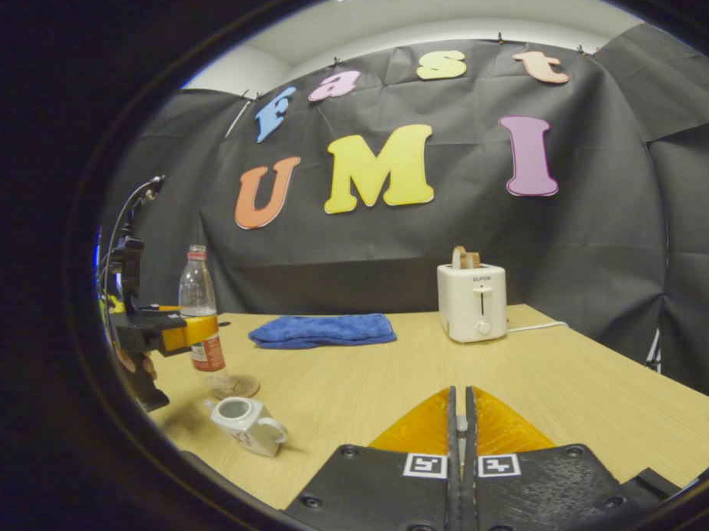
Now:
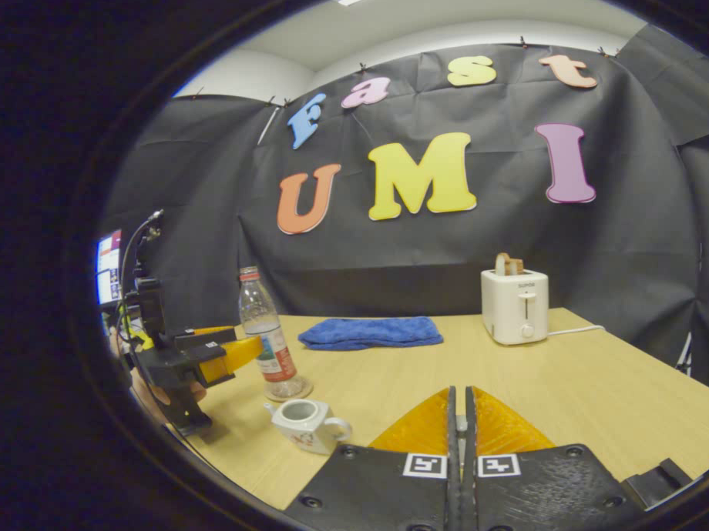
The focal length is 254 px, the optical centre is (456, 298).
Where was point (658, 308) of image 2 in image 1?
[624, 304]
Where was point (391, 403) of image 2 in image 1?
[337, 405]
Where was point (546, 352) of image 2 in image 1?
[504, 350]
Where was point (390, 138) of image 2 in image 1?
[351, 130]
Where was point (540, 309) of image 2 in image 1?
[497, 304]
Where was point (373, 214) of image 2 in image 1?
[328, 207]
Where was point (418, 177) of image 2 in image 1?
[376, 169]
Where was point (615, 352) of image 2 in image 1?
[579, 348]
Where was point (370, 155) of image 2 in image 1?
[329, 148]
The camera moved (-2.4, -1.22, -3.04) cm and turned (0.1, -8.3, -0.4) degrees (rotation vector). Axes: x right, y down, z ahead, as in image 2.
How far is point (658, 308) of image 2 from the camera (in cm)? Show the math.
In image 1: (624, 304)
Lens distortion: too large to triangulate
Estimated depth ~ 61.6 cm
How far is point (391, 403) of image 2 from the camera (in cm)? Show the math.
In image 1: (337, 405)
Lens distortion: too large to triangulate
Estimated depth ~ 34.1 cm
